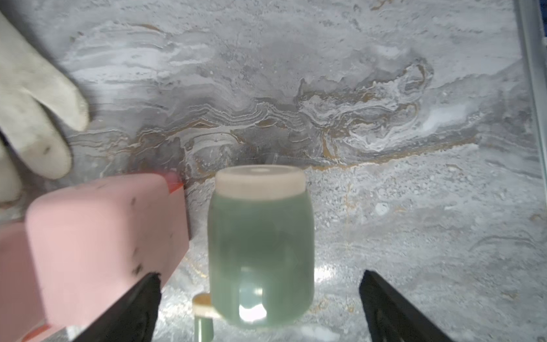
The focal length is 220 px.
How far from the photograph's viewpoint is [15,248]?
132 mm

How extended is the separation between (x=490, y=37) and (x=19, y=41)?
0.356 meters

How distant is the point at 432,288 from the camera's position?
0.196 meters

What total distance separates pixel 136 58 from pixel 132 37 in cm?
1.5

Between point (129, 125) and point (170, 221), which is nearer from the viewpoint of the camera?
point (170, 221)

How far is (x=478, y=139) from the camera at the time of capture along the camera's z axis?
0.602 ft

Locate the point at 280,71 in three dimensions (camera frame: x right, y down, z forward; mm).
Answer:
(5, -73, 170)

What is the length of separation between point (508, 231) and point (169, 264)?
0.266 m

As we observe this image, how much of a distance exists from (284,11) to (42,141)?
21.1 cm

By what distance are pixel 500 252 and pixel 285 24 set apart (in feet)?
0.809

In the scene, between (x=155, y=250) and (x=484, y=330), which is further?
(x=484, y=330)

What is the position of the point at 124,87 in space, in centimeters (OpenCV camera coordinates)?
(-11.9, -6.2, 16.6)

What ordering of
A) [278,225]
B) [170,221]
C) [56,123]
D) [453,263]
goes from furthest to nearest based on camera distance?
[453,263], [56,123], [170,221], [278,225]

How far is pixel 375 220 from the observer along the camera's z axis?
0.187 m

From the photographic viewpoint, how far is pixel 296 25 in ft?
0.545

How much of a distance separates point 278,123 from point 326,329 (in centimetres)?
16.8

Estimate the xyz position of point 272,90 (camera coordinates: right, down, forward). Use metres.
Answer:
(-0.001, -0.059, 0.171)

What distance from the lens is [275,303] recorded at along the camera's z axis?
0.105 m

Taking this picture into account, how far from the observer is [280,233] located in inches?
4.03

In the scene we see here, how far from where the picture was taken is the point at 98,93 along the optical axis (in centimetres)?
16.5

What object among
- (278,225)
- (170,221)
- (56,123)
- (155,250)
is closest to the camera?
(278,225)

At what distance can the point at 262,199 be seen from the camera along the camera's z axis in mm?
99
